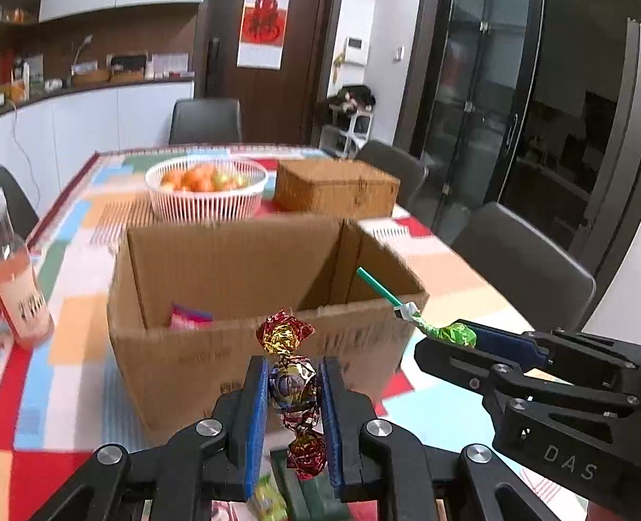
[request] Which one's further back, the point at (393, 157) or the point at (543, 163)?
[reply] point at (543, 163)
[request] How far does the point at (133, 141) lie from the point of view of this shot? (Unit: meters) No need to be exact. Number only.
[reply] 1.7
[request] The point at (186, 233) and the point at (202, 8): which is further from the camera?
[reply] point at (202, 8)
[request] how far away is the point at (336, 132) from the camera in this shot
(Unit: meters) No need to be exact. Number only.
[reply] 2.3
[request] How far away does the point at (232, 133) sit from the point where this was shot? (Unit: meters) No need to be exact. Number only.
[reply] 1.6
